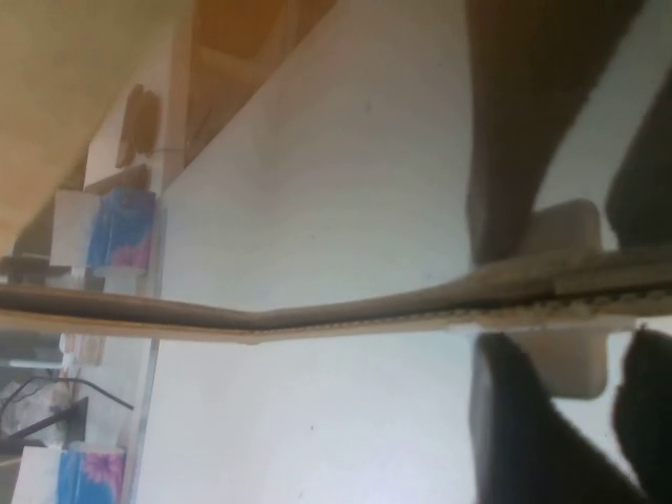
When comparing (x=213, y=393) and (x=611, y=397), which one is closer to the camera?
(x=611, y=397)

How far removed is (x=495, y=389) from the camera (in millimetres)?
92

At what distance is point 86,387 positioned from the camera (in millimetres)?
1145

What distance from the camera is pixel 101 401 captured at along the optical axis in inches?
40.66

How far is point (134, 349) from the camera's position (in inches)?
35.79

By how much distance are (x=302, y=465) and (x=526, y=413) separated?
1.382ft

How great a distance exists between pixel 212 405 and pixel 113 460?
285mm

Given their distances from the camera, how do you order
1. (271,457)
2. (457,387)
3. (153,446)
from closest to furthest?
(457,387) → (271,457) → (153,446)

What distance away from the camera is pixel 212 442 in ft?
2.068

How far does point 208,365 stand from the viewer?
0.671 meters

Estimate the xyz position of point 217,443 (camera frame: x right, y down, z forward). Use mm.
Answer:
(-107, 179, 618)

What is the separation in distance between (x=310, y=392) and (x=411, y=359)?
4.75 inches

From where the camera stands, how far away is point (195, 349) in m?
0.712

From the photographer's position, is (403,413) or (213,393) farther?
(213,393)

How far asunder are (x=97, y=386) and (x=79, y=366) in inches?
5.60

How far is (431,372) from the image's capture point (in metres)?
0.382

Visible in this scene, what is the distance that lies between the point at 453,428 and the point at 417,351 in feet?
0.181

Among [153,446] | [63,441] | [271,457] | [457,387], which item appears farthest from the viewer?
[63,441]

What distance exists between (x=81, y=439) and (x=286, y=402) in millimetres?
742

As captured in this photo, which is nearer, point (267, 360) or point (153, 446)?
point (267, 360)

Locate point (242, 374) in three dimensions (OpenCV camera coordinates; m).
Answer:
(-0.081, 0.109, 0.599)

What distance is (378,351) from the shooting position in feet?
1.406

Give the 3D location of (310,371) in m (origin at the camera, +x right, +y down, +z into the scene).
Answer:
(-0.014, 0.088, 0.497)
